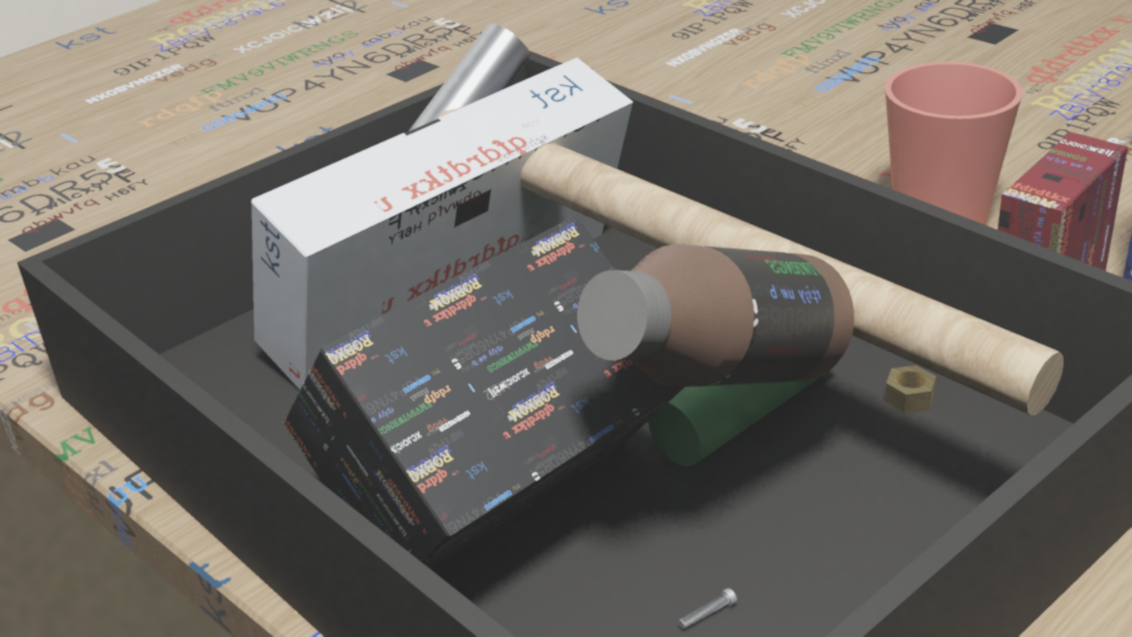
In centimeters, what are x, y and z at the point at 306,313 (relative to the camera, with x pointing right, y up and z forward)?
(-11.2, 0.2, 60.3)

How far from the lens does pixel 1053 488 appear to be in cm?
46.6

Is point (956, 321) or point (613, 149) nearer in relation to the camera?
point (956, 321)

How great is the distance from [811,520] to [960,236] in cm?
14.1

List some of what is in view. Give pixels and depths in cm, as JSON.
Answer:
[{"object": "nut", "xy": [910, 389], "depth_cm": 60.1}, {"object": "bolt", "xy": [709, 608], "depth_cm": 51.0}]

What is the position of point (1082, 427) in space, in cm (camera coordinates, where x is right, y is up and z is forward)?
(17.6, -3.7, 47.7)

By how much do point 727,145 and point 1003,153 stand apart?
0.463ft

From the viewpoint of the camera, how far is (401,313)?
0.51m

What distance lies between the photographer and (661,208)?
0.60 meters

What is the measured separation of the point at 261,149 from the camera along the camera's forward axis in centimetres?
86.3

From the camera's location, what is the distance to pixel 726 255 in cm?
49.2

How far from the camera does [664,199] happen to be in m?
0.60

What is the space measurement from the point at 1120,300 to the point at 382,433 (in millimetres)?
292

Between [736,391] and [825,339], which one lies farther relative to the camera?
[736,391]

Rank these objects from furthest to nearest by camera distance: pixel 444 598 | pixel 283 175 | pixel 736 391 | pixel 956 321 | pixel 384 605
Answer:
pixel 283 175, pixel 736 391, pixel 956 321, pixel 384 605, pixel 444 598

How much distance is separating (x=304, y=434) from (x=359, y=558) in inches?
3.46

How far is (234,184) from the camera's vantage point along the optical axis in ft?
2.20

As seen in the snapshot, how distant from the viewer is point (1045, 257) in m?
0.57
